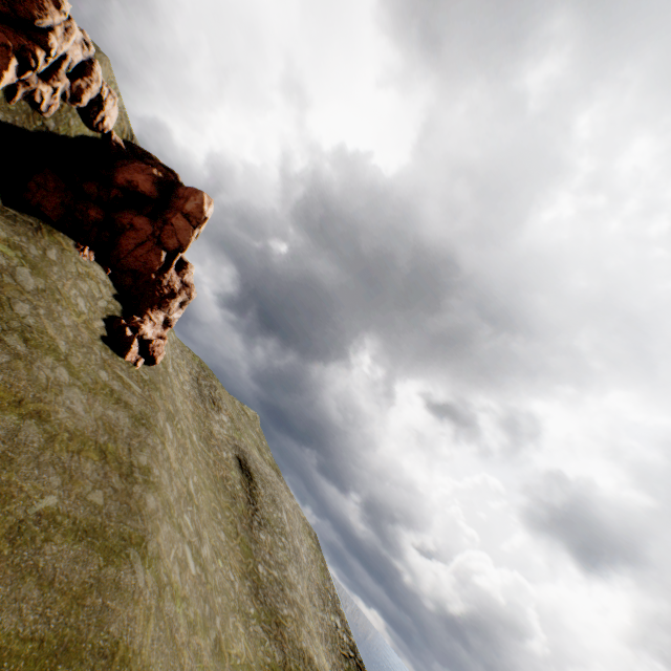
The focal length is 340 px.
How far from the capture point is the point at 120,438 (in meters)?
14.4

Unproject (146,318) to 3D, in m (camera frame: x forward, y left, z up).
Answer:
(21.02, 11.85, 1.08)

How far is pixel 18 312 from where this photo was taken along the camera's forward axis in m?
12.7

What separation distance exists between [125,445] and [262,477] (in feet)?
93.4

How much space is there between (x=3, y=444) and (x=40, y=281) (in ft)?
25.6

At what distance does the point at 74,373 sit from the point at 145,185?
43.3 ft

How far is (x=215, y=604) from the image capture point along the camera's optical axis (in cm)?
1830

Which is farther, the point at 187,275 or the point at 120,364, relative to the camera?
the point at 187,275

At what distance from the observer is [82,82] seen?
711 inches

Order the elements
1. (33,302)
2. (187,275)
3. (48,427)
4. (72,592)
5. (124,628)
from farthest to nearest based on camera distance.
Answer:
(187,275) → (33,302) → (48,427) → (124,628) → (72,592)

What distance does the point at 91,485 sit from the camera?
11828 mm

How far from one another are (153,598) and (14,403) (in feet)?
26.9

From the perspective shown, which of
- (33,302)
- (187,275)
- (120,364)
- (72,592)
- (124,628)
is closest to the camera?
(72,592)

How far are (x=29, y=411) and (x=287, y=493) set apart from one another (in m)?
53.2

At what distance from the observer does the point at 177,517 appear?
1653cm

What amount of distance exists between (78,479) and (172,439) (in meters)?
7.90

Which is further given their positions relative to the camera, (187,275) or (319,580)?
(319,580)

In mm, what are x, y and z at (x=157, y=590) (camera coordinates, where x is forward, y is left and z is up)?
(12281, 6505, -9345)

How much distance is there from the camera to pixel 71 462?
1162 centimetres

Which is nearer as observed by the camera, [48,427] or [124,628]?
[124,628]

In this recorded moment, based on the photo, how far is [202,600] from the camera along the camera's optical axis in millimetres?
16609

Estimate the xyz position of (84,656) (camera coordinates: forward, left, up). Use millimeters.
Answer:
(8703, 6514, -8336)

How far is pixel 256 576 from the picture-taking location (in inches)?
1027
